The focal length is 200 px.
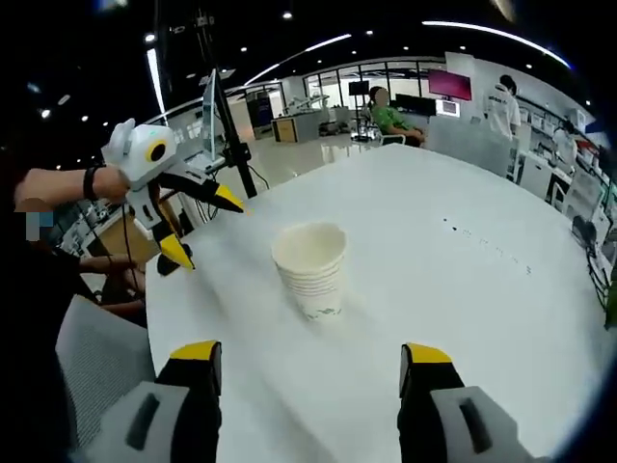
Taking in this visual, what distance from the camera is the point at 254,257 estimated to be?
382mm

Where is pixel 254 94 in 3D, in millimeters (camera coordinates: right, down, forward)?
(-1647, -4492, 4507)

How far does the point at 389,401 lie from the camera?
6.38 inches

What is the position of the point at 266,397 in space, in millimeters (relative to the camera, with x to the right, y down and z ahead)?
(-51, 176, 186)

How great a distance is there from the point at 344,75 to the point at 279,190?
5.989 meters

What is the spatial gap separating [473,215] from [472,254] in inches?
6.21

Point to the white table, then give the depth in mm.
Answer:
[482,289], 234 mm

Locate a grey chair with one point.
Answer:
[96, 371]

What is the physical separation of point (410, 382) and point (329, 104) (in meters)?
6.292

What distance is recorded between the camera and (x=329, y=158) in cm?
324.1

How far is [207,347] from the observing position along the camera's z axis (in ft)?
0.292

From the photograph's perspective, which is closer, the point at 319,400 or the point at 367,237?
the point at 319,400

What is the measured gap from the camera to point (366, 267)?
31.8 cm

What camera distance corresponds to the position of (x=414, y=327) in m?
0.226

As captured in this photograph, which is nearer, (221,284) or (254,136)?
(221,284)

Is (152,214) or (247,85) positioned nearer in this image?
(152,214)

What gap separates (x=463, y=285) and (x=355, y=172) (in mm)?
504

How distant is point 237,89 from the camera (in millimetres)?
4445

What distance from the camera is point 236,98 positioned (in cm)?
462.4
